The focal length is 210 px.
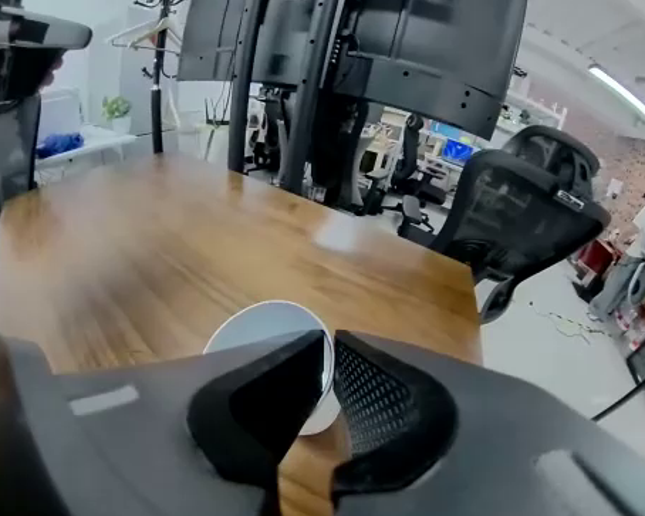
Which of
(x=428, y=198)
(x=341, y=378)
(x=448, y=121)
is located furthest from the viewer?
(x=428, y=198)

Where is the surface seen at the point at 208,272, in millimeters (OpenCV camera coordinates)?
(-146, 21, 259)

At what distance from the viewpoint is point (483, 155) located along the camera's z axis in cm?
37.7

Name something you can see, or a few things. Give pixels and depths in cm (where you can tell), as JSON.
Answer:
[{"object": "brown wooden desk", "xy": [165, 252], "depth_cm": 26.7}, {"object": "small white round cup", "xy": [260, 334]}]

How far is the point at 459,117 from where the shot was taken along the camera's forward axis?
36.6 centimetres

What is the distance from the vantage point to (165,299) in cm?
21.4

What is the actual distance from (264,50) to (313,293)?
0.67 m

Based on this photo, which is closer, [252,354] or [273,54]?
[252,354]

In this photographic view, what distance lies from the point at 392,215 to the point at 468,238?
183.1cm

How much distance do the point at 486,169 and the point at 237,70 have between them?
66.2 centimetres

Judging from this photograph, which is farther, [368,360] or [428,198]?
[428,198]

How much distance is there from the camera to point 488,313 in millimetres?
700

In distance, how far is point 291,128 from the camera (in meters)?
0.45

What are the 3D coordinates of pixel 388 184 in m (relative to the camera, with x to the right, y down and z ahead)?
(0.773, -0.856, 2.321)

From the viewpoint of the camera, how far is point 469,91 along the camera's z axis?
1.080 feet

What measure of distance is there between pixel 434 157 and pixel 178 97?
9.066 ft

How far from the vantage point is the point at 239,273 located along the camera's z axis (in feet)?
0.88

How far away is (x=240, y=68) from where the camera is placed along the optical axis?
0.40m
